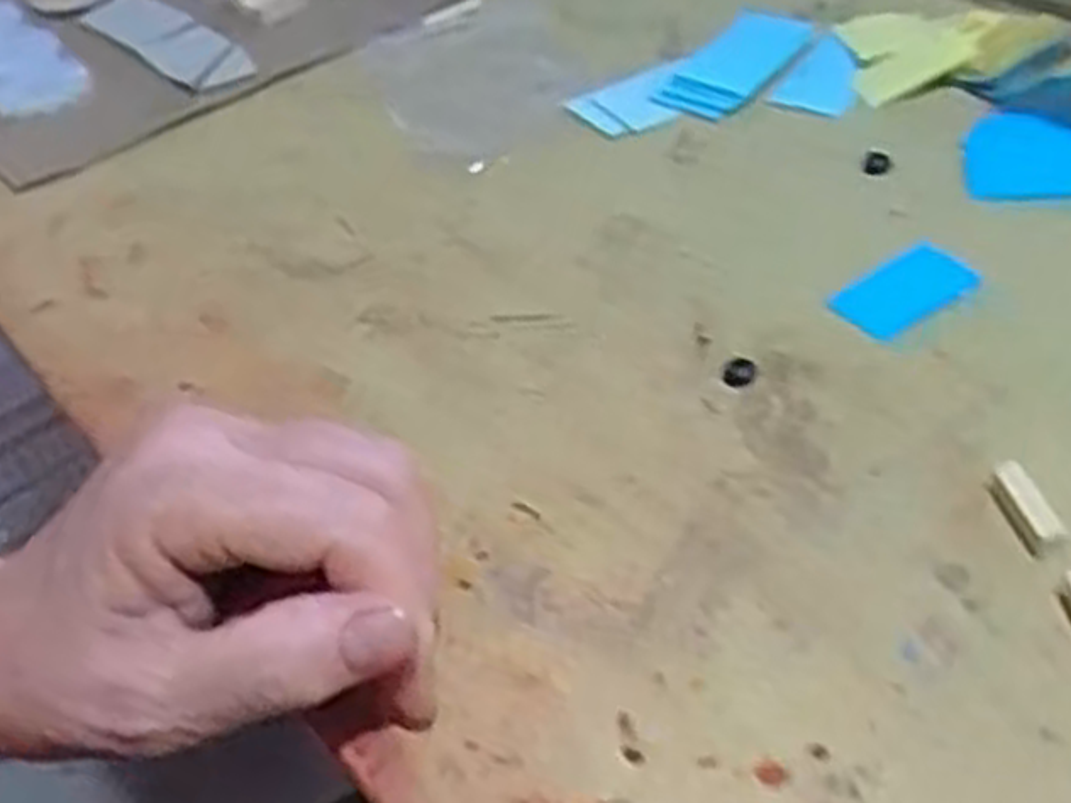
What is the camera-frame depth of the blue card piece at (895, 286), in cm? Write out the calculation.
Edge pixels: (851, 324), (959, 259)
True size parallel to the image plane ≈ 3.8 cm
Size in the image = √((959 − 851)² + (324 − 259)²) = 126 px
Focal length ≈ 1330 px
Depth = focal length × true size ÷ size in the image = 1330 × 3.8 ÷ 126 = 40.1 cm
